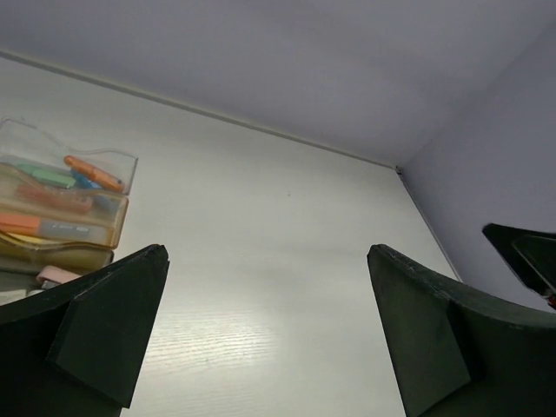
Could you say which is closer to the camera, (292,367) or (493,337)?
(493,337)

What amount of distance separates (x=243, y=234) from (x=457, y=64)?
2.247ft

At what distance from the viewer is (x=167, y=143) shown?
2.043 feet

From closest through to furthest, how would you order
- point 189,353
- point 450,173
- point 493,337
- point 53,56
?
point 493,337 < point 189,353 < point 53,56 < point 450,173

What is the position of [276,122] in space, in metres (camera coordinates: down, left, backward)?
(-0.228, 0.009, -0.848)

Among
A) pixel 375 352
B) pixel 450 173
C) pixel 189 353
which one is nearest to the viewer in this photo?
pixel 189 353

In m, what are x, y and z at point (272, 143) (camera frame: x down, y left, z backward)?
(-0.162, 0.019, -0.792)

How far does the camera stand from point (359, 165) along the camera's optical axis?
942 millimetres

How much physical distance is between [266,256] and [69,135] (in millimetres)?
366

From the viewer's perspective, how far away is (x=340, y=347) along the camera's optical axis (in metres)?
0.536

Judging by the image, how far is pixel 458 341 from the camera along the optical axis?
7.7 centimetres

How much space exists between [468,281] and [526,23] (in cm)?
62.7

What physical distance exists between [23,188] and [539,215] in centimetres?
96.5

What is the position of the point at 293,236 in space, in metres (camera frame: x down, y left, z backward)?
(0.043, -0.024, -0.637)

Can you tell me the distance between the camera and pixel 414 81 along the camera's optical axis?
2.756 ft

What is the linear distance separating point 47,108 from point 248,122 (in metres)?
0.403

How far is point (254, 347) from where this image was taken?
46.5 cm

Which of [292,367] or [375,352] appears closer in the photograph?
[292,367]

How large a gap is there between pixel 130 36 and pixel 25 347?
68.5 centimetres

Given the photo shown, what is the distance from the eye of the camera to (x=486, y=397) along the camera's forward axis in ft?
0.229

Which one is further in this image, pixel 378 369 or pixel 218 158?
pixel 218 158

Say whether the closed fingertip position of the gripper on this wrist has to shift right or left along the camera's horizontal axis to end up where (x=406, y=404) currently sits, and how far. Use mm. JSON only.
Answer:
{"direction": "right", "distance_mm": 47}

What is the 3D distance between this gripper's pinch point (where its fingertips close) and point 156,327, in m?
0.332

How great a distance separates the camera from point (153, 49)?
64.2cm

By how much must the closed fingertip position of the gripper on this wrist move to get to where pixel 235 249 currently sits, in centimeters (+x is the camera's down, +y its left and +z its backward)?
(4.3, 6.7, -40.4)

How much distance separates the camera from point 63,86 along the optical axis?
582 millimetres

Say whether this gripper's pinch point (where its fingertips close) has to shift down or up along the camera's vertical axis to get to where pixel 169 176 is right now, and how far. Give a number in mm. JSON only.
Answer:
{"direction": "up", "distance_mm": 79}
